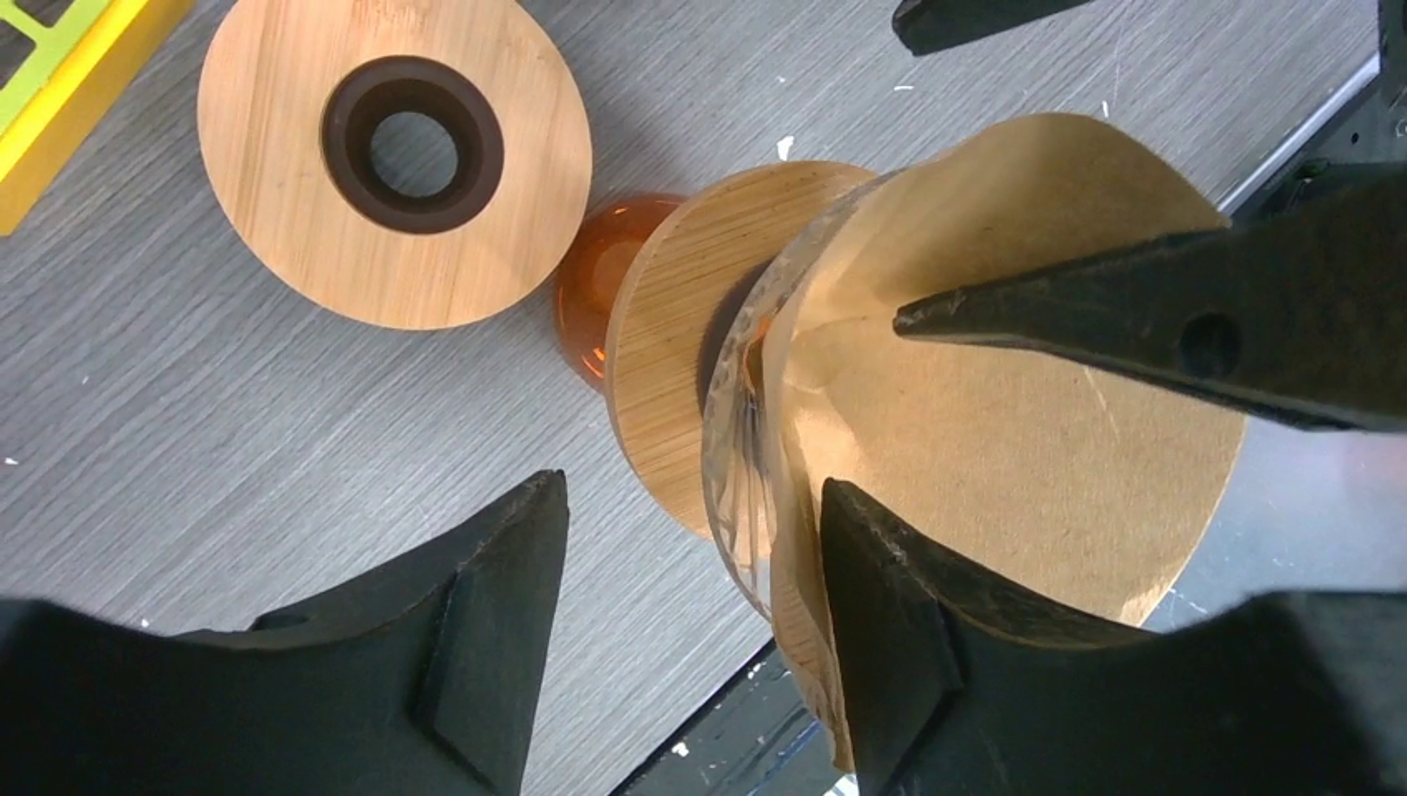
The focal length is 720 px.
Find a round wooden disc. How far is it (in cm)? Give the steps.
Pixel: (432, 277)
Endpoints: (206, 165), (589, 165)
Apparent size = 589 - 206 = 383 px
Real size ≈ 11.8 cm
Distance = focal length × real size / apparent size = 720 × 11.8 / 383 = 22.2 cm
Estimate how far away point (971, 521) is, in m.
0.160
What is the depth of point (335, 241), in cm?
23.0
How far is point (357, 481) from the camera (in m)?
0.284
